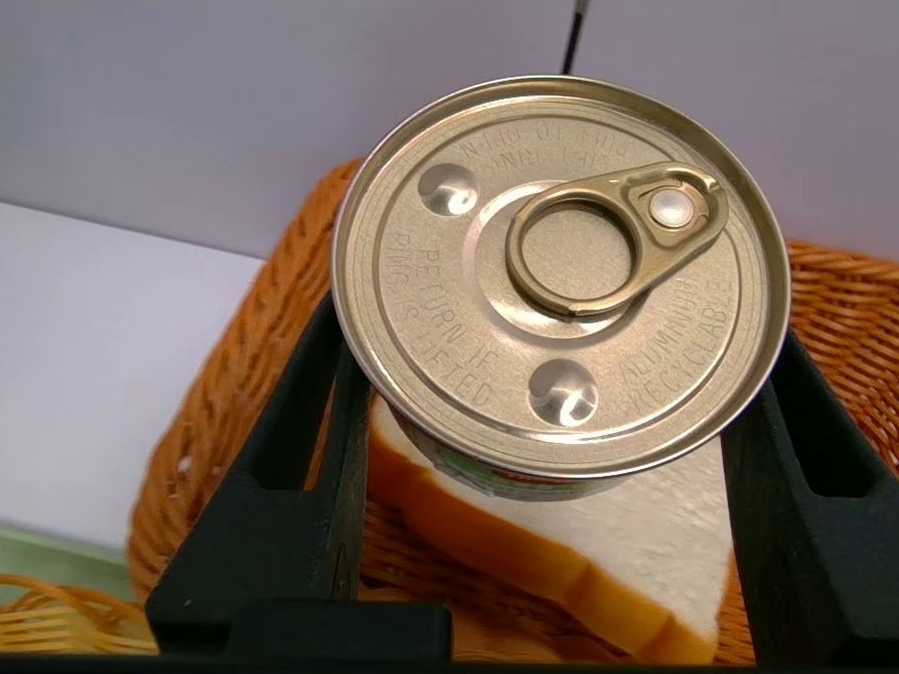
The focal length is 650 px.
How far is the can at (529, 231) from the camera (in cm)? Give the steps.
Real span ≈ 6.6 cm
Endpoints: (443, 99), (677, 456)
Span in pixels = √((677 - 443)² + (456 - 99)²) = 427 px
Depth = focal length · real span / span in pixels = 650 · 6.6 / 427 = 10.0 cm
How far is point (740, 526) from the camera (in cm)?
9.9
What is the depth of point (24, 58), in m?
0.283
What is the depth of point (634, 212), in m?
0.097
